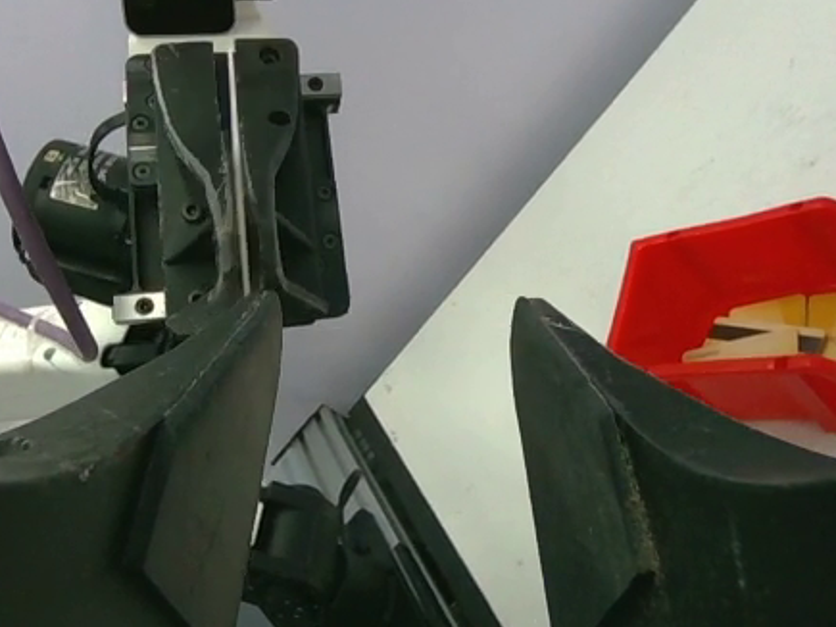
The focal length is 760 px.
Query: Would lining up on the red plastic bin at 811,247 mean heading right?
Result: Yep.
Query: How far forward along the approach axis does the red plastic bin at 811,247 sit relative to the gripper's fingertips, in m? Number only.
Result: 0.214
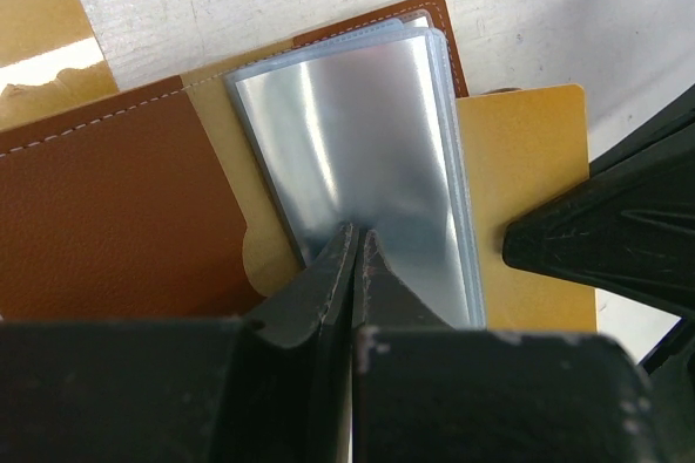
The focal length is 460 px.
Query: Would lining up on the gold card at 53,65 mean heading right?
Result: Nope.
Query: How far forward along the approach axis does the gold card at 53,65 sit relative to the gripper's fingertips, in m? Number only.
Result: 0.010
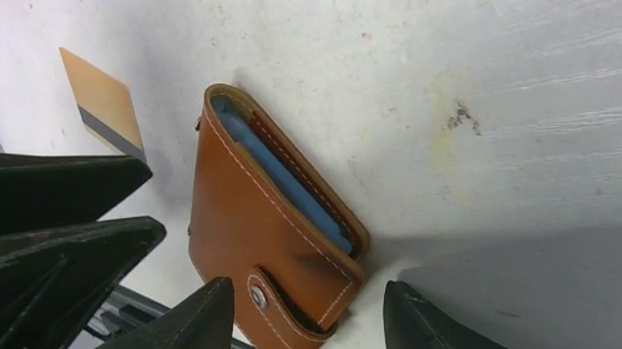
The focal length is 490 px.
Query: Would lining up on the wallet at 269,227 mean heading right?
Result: Nope.
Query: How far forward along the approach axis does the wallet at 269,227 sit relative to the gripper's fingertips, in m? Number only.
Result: 0.018
